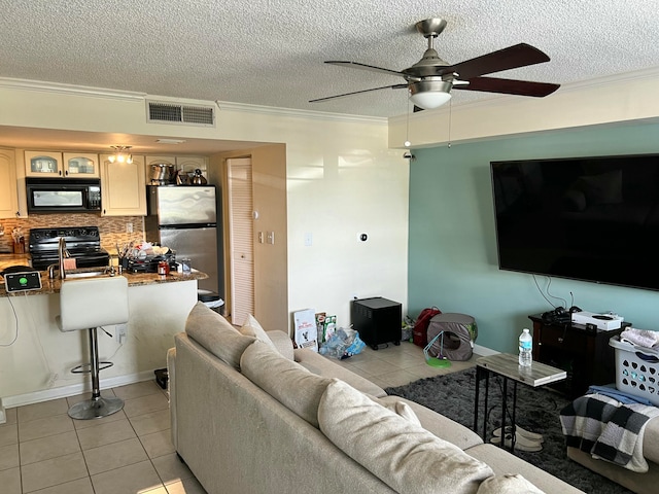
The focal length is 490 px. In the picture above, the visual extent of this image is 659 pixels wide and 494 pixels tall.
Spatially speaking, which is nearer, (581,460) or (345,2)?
(345,2)

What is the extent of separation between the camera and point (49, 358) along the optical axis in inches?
152

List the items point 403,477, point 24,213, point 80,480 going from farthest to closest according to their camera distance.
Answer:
point 24,213, point 80,480, point 403,477

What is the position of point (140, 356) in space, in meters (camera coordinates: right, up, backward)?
(-1.63, -0.94, -4.23)

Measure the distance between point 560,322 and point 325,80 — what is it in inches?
102

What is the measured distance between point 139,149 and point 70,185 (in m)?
0.94

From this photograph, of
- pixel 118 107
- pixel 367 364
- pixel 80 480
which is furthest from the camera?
pixel 367 364

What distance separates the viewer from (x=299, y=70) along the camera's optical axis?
130 inches

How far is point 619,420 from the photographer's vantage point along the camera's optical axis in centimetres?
266

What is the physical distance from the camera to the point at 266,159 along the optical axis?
5258 mm

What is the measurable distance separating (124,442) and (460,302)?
3.44m

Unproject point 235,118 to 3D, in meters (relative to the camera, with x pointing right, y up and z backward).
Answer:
(-0.87, 1.18, -4.53)

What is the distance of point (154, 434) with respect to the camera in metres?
3.31

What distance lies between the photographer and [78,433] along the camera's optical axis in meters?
3.32

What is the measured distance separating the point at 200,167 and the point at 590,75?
15.8 feet

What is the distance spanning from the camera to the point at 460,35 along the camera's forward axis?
2627mm

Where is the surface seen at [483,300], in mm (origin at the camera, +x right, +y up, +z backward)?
(1545, -532, -4926)

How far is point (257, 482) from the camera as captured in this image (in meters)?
1.99

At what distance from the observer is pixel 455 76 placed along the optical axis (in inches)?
95.0

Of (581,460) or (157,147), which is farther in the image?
(157,147)

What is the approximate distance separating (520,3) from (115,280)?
9.86 ft

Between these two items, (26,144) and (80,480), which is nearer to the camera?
(80,480)

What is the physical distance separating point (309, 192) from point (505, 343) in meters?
2.44
